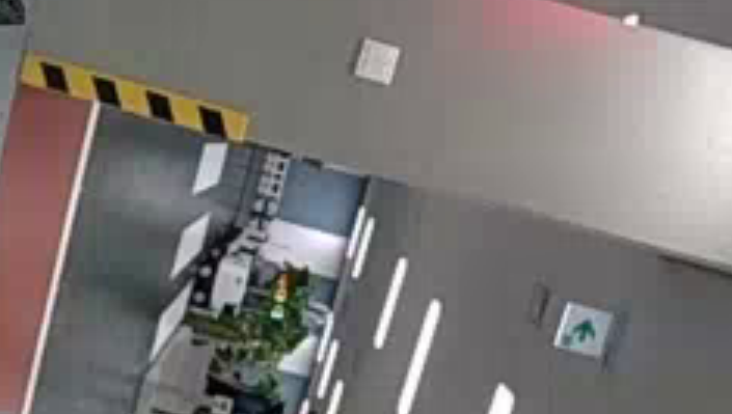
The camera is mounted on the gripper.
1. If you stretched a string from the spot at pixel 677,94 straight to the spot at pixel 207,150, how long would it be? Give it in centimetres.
Around 536 cm.
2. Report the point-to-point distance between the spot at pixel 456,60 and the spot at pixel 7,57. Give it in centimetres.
Around 147 cm.
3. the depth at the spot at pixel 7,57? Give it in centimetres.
Around 206 cm.
